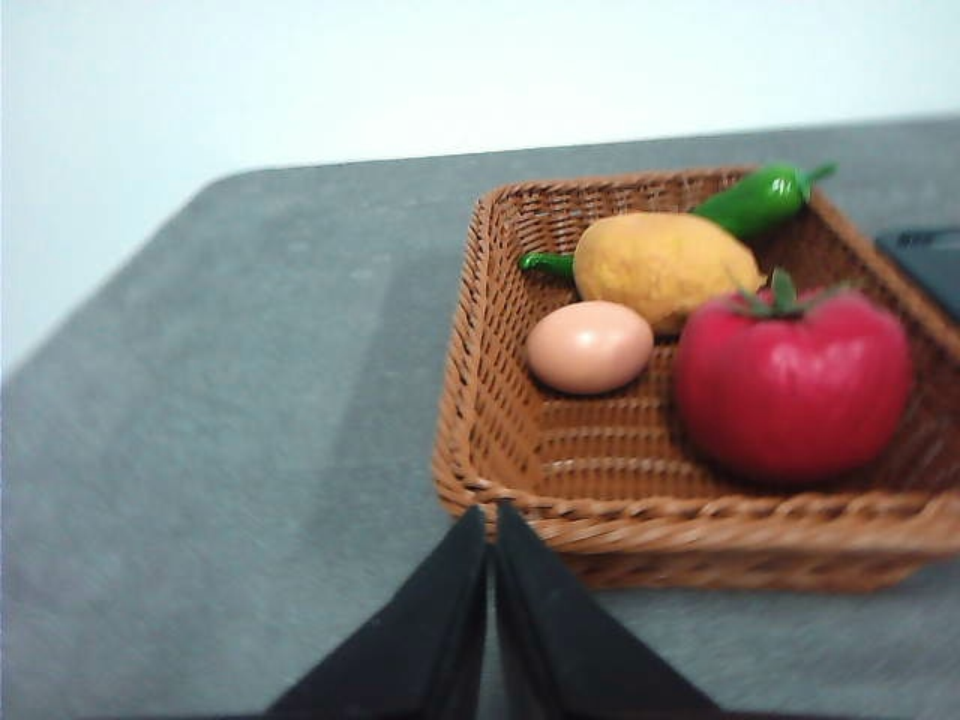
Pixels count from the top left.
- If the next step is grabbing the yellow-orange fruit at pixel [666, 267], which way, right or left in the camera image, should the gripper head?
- right
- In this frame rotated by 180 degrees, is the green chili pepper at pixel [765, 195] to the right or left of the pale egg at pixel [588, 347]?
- left
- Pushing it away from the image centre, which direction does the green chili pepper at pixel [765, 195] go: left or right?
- right
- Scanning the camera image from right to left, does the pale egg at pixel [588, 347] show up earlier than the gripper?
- yes
